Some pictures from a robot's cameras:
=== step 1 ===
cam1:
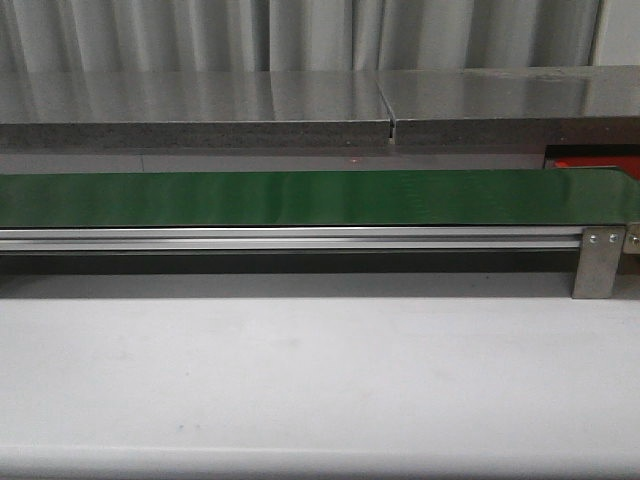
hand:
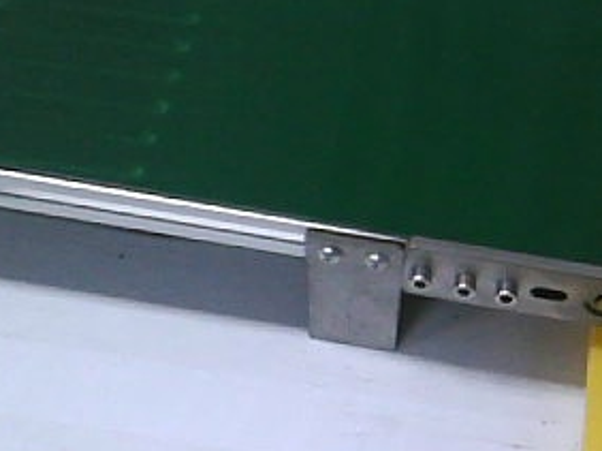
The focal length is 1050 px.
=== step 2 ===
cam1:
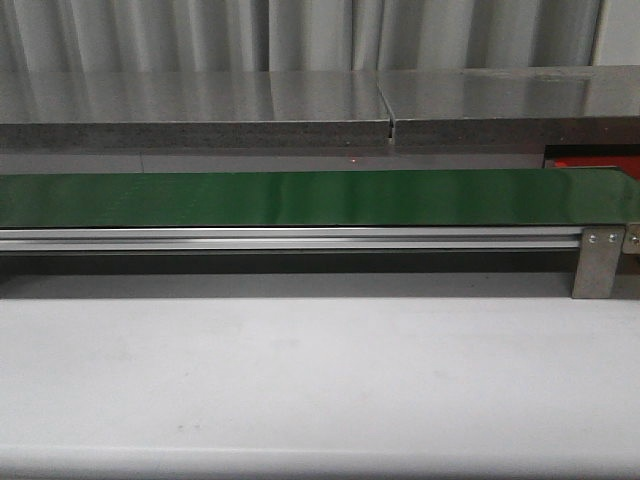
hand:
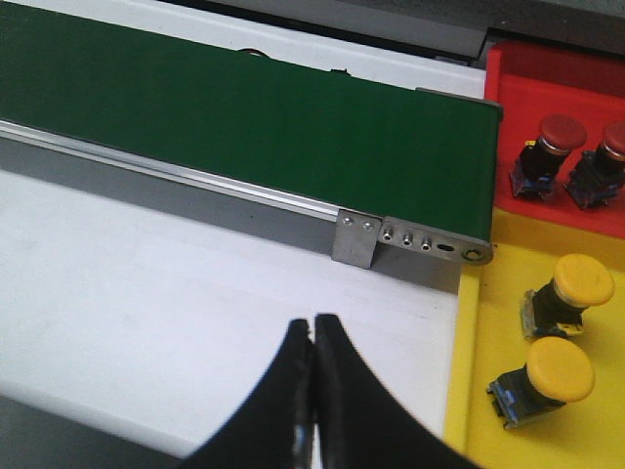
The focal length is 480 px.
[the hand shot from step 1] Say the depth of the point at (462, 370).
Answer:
about 39.0 cm
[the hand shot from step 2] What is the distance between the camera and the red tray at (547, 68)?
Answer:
about 54.9 cm
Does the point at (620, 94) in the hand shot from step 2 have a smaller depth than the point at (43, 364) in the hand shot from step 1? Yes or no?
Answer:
no
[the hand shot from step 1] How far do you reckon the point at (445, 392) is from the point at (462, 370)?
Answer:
about 1.1 cm
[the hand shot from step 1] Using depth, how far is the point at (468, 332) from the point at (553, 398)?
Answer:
about 4.1 cm
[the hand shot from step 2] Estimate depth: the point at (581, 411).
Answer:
about 34.3 cm
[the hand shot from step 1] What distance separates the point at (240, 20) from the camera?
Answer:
about 39.7 cm
